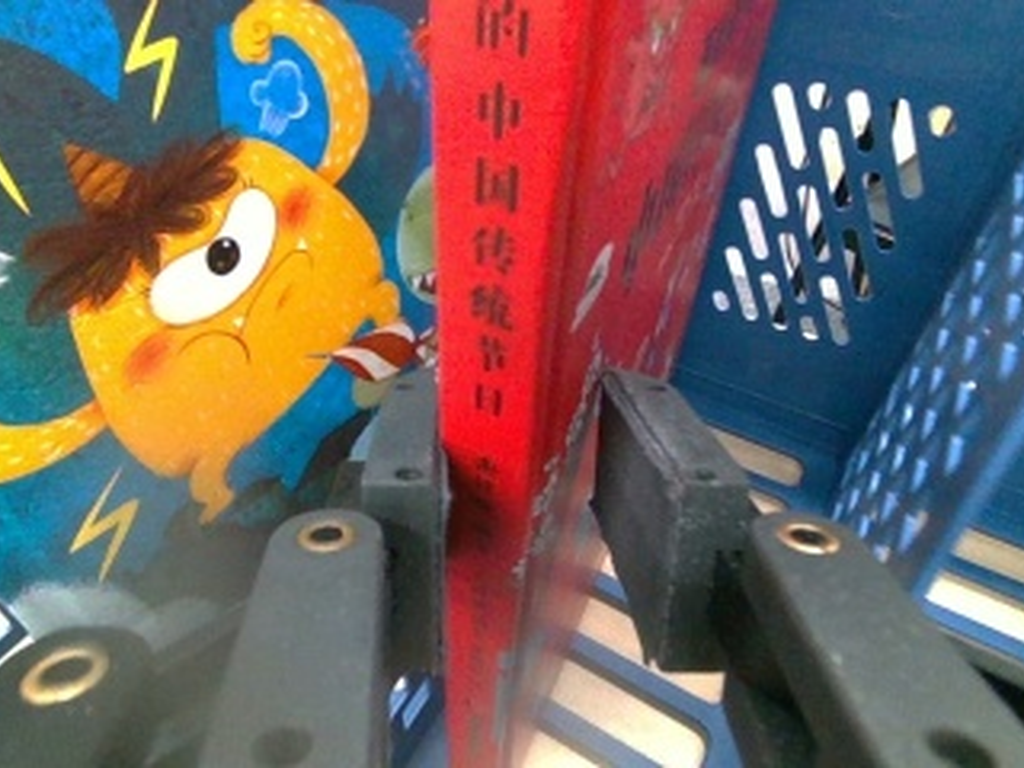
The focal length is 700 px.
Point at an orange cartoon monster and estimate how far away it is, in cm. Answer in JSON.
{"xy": [152, 305], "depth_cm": 14.5}
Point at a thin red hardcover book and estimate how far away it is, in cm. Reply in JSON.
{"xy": [513, 321], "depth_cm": 7.0}
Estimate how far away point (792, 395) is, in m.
0.266
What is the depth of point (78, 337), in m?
0.135
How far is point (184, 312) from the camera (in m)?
0.151
